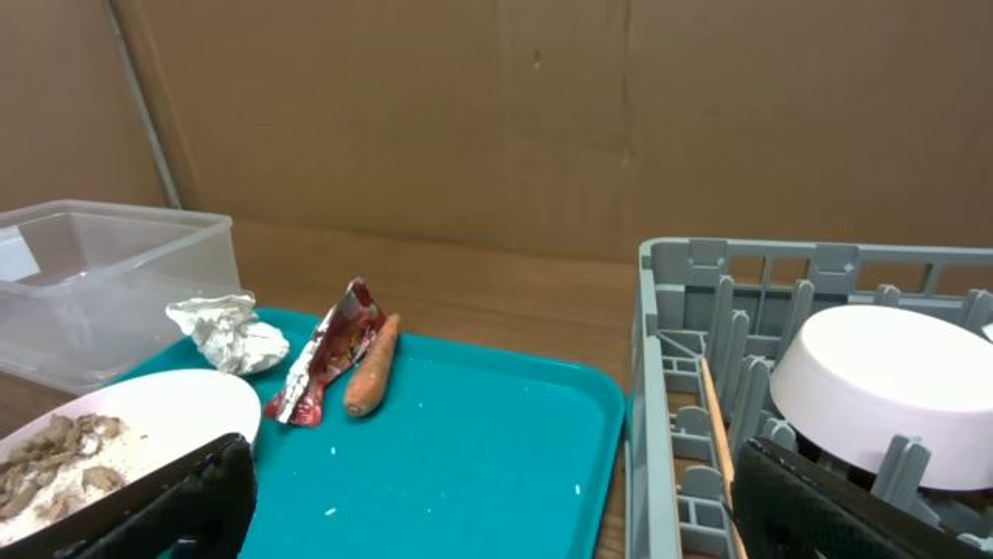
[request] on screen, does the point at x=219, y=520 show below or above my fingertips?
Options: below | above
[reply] below
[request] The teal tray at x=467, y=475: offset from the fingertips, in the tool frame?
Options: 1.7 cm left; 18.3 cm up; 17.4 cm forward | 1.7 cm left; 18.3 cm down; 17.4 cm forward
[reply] 1.7 cm left; 18.3 cm down; 17.4 cm forward
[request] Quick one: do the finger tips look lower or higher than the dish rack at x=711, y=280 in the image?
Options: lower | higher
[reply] lower
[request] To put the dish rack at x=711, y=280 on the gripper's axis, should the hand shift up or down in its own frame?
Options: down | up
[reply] down
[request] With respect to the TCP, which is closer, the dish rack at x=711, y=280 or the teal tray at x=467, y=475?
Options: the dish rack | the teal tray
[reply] the teal tray
